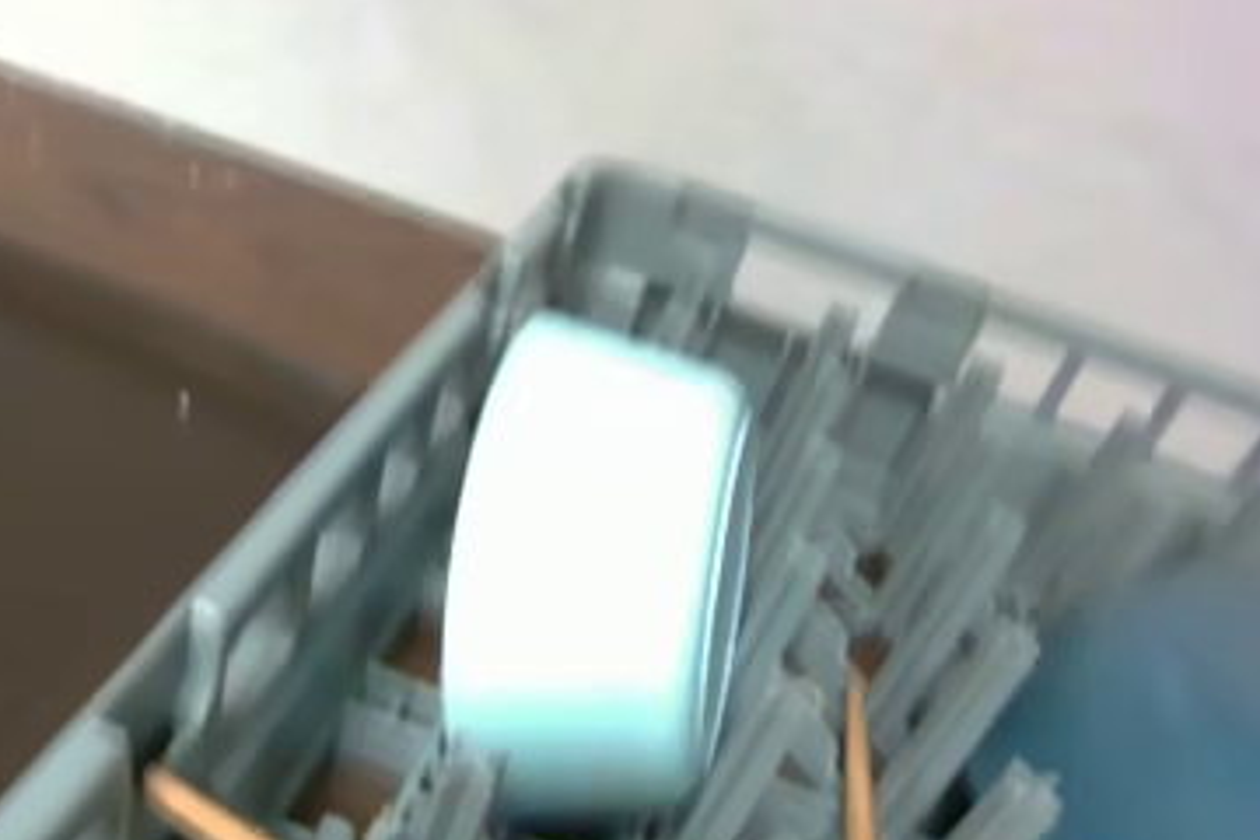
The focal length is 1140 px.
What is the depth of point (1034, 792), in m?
0.230
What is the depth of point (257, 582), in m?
0.214
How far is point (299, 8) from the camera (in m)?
0.583
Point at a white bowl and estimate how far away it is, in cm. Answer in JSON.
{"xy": [600, 544], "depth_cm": 21.7}
